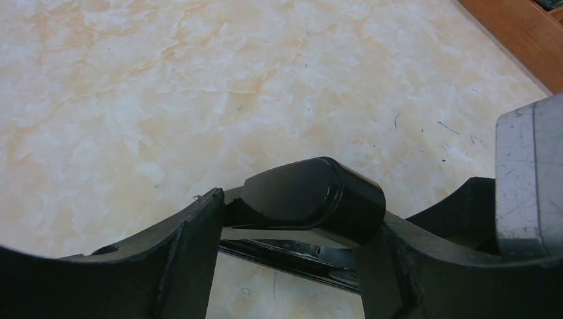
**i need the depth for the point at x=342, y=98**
~290 mm

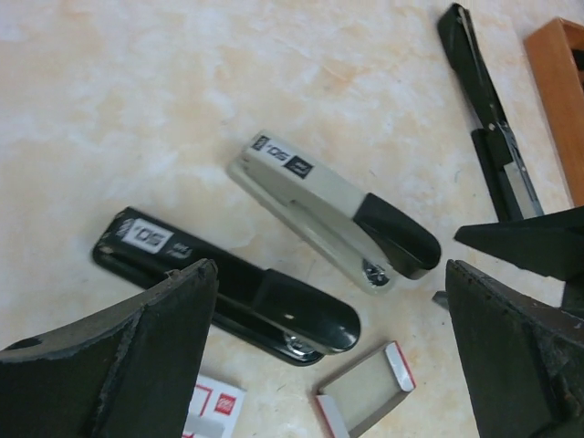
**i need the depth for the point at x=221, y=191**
~274 mm

